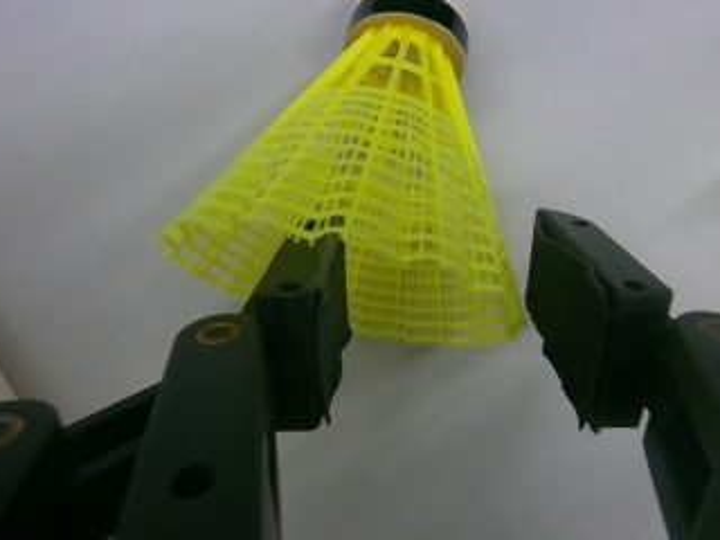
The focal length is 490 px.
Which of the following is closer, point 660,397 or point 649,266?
point 660,397

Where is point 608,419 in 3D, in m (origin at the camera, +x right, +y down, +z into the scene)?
(0.042, 0.025, 0.078)

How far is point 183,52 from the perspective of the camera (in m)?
0.12

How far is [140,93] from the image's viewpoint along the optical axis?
0.411 feet

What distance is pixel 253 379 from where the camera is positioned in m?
0.07

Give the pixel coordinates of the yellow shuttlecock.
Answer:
[394, 190]

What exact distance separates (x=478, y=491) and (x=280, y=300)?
0.265 ft

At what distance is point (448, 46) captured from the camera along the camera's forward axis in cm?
9.0

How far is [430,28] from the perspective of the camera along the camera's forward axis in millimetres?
90

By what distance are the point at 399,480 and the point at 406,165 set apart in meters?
0.08

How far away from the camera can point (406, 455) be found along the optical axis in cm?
12.2

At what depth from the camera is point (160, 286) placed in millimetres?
125

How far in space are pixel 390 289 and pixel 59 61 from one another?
0.10m

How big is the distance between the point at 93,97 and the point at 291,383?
9.4cm

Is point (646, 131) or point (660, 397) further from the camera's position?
point (646, 131)

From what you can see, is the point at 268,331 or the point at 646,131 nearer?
the point at 268,331

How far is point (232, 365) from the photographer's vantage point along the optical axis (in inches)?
2.71

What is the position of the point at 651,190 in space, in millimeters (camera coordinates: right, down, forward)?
(77, -21, 121)
